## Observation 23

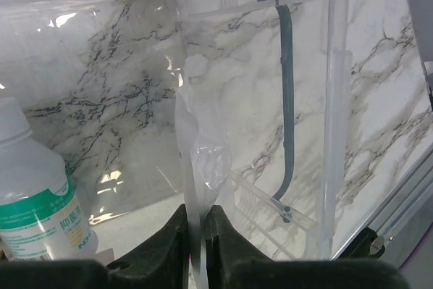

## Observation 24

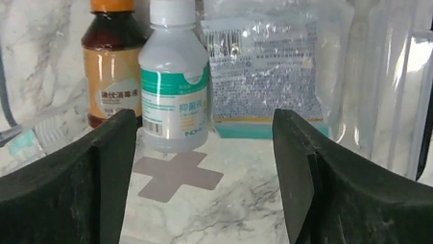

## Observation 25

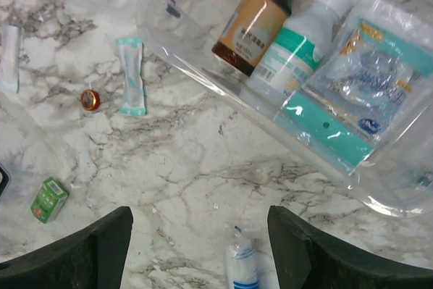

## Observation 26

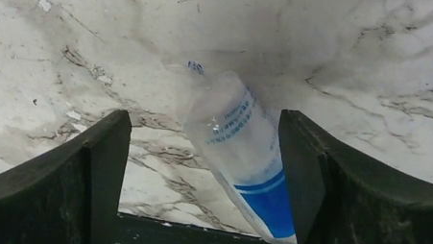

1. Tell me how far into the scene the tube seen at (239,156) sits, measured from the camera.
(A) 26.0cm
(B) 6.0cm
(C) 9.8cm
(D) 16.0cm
(D) 16.0cm
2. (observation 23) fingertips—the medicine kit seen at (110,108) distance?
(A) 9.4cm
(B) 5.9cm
(A) 9.4cm
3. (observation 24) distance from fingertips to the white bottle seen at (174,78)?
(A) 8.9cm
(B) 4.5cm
(A) 8.9cm
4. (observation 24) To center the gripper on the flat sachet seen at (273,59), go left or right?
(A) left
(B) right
(B) right
